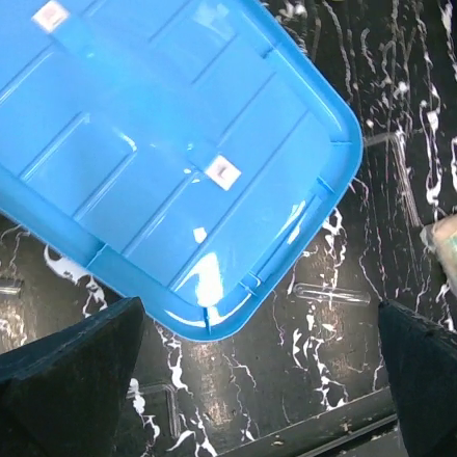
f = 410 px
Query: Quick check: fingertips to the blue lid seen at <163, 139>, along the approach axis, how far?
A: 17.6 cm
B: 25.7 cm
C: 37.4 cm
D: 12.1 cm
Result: A
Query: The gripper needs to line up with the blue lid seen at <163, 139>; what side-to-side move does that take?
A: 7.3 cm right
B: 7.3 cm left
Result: B
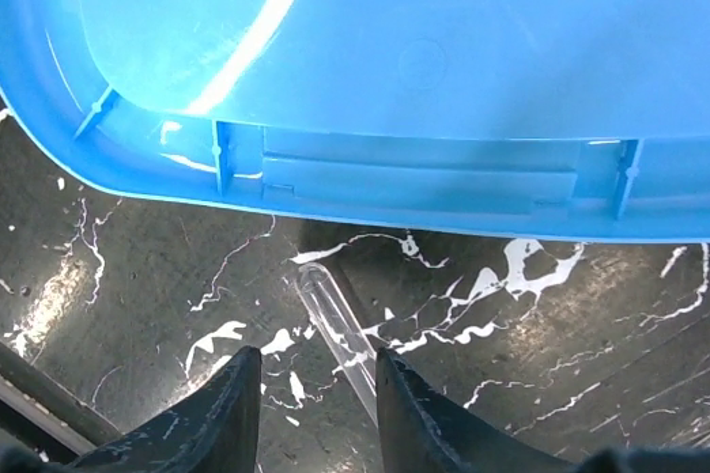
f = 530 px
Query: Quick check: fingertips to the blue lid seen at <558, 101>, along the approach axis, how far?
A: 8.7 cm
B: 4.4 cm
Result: B
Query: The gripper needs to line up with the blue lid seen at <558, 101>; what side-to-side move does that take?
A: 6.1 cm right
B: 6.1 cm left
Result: A
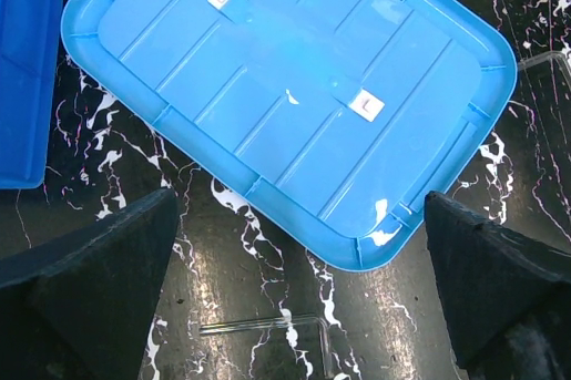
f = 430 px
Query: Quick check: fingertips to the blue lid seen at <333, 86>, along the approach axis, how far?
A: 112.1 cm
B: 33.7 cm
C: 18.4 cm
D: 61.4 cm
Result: C
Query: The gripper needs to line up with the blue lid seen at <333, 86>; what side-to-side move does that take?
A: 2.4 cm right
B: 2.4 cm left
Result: A
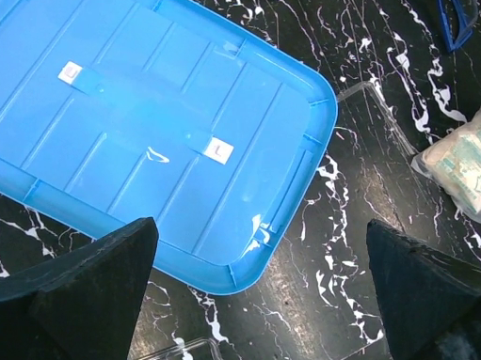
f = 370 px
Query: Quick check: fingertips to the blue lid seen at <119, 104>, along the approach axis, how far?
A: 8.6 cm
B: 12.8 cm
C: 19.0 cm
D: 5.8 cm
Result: C
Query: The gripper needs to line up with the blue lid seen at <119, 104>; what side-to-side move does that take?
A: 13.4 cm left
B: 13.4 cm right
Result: A
